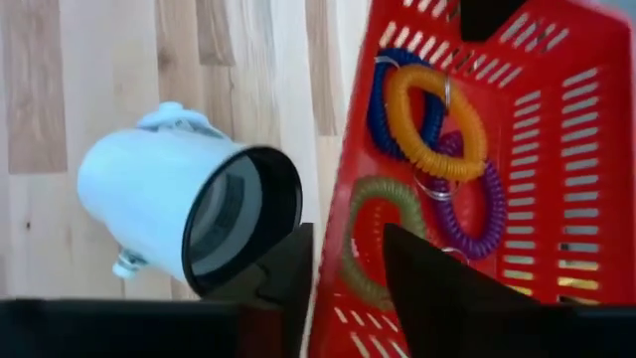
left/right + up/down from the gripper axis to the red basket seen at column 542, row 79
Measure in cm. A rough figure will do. 10 cm right; 5 cm up
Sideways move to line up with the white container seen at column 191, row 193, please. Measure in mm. 82 mm left
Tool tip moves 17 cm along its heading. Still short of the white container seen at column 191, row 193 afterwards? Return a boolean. false
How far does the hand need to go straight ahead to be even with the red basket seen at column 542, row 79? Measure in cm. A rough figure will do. 7 cm
